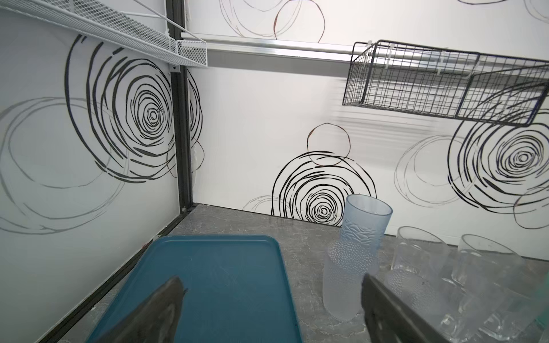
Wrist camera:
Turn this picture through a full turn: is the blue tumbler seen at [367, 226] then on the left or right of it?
right

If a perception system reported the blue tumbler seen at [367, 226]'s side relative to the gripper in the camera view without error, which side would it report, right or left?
right

